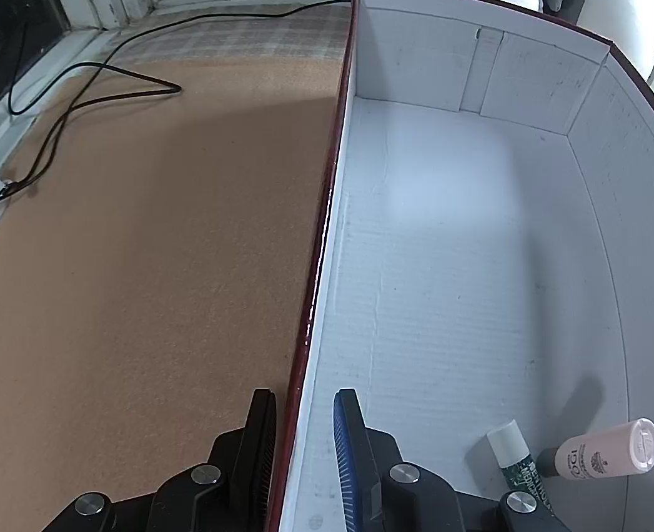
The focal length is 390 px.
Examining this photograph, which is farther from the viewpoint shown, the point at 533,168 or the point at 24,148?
the point at 24,148

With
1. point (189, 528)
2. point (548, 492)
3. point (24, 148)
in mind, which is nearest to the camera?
point (189, 528)

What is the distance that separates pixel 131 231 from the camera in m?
0.218

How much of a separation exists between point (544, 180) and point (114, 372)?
298 mm

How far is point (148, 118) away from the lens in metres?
0.276

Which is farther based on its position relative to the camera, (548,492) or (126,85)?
(126,85)

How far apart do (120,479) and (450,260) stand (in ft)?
0.680

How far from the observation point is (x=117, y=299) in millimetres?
194

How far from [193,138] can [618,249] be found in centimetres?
30.3

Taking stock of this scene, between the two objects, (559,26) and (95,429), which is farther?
(559,26)

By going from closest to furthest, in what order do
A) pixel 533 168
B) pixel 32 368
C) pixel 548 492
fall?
pixel 548 492
pixel 32 368
pixel 533 168

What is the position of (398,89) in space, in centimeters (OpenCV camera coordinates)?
(5.5, -13.3, 26.4)

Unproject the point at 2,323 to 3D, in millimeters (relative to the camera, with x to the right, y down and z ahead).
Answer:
(-215, 32, 186)

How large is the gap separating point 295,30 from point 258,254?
10.93 inches

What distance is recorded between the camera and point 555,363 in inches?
6.91

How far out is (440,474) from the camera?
150 millimetres

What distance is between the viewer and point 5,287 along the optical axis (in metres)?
0.199

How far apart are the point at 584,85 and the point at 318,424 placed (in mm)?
298

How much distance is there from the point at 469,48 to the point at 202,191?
0.206 meters

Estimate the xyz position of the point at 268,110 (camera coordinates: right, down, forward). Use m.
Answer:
(-0.042, -0.118, 0.272)

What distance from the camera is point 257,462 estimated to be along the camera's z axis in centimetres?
7.8

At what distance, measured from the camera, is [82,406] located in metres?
0.163

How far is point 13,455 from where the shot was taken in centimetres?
14.5
